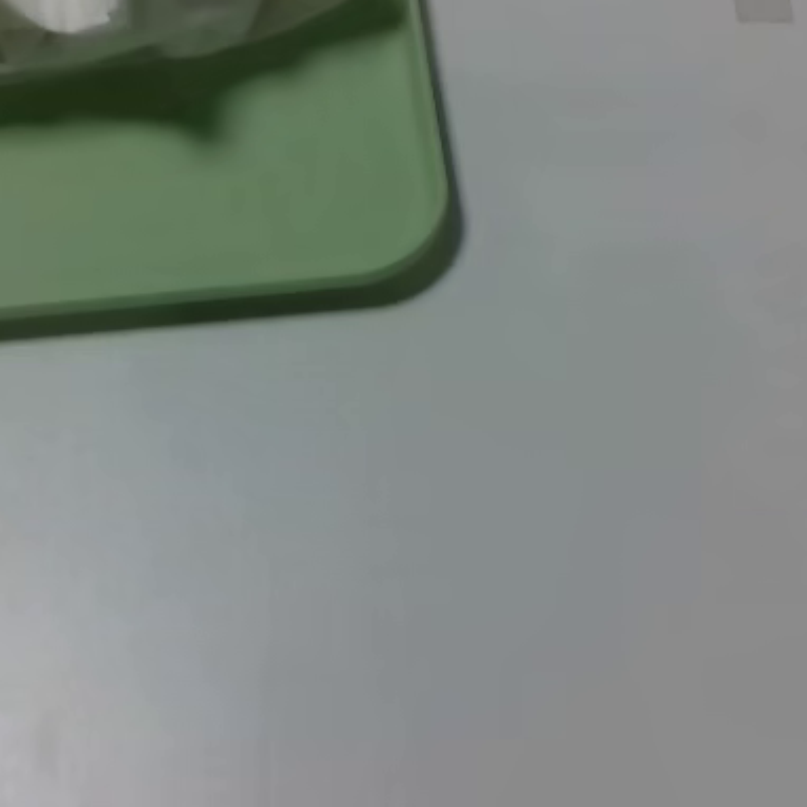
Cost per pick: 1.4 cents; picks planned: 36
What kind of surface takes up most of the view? A smooth, plain grey surface
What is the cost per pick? 1.4 cents
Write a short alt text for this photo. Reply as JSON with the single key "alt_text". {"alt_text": "A blurry close-up of a plain pale surface with the rounded corner of a green object at the upper left."}
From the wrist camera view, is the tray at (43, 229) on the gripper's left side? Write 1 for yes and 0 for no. 1
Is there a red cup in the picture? No, there is no red cup in view.
